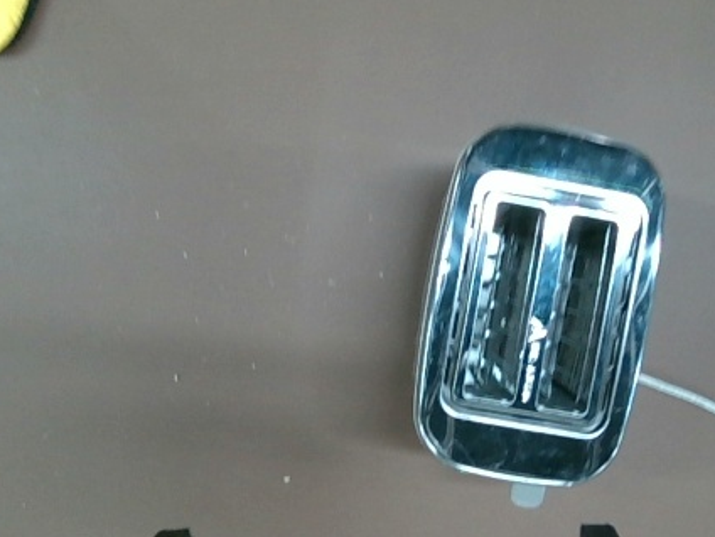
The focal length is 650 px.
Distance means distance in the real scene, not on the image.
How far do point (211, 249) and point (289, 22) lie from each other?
8.91 inches

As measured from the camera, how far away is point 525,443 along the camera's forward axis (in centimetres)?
43.7

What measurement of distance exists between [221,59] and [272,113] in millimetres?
69

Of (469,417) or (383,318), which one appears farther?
(383,318)

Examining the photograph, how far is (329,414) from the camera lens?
24.92 inches

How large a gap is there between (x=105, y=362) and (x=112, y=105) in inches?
9.57

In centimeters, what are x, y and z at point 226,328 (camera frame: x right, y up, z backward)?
(-12.4, -5.8, -64.1)

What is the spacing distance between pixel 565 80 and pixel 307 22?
252 mm

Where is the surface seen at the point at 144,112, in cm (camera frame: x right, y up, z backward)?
(-19.9, 14.6, -64.7)

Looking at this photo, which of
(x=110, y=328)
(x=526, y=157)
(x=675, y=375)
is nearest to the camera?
(x=526, y=157)

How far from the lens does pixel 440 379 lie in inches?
17.51

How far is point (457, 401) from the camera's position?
44.4 cm

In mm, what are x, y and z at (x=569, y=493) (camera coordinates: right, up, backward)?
(208, -222, -615)

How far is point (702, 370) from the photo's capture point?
1.986 ft

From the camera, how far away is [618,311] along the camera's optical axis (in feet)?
1.445

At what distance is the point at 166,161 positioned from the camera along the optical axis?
64.5cm

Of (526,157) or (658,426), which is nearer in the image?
(526,157)

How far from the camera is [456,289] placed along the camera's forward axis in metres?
0.446

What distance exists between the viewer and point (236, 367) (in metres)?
0.640

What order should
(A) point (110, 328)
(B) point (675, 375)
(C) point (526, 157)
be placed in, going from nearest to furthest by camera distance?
(C) point (526, 157)
(B) point (675, 375)
(A) point (110, 328)

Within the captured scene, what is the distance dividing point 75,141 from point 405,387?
39.0 centimetres

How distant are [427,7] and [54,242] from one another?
418 millimetres

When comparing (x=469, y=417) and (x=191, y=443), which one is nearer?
(x=469, y=417)
